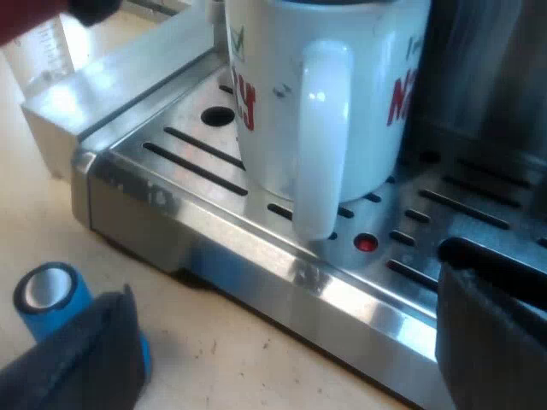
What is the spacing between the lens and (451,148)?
26.7 centimetres

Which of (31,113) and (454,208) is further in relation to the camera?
(31,113)

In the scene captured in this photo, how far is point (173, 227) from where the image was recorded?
24.2 centimetres

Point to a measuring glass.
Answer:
(51, 51)

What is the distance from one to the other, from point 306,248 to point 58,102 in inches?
7.31

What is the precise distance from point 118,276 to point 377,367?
0.488 ft

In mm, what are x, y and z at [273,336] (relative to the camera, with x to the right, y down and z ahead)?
(-4, 60, 259)

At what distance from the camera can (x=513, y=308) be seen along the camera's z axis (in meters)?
0.087

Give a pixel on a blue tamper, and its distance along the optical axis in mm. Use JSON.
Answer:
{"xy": [51, 299], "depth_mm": 188}

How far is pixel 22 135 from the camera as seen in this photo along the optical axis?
36.6cm

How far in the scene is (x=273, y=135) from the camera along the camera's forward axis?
0.212 meters

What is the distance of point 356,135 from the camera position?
8.32 inches

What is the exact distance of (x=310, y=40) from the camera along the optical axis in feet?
0.584

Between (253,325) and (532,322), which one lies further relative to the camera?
(253,325)

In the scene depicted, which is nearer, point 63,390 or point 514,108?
point 63,390

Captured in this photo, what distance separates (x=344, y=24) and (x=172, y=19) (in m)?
0.252

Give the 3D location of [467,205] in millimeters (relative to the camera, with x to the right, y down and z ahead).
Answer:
(86, -4, 241)

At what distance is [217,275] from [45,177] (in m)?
0.159

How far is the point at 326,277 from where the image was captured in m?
0.215

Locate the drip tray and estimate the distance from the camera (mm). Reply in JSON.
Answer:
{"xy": [256, 256], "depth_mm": 225}

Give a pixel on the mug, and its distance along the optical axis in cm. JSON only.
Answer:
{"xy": [325, 94], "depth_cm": 16.2}
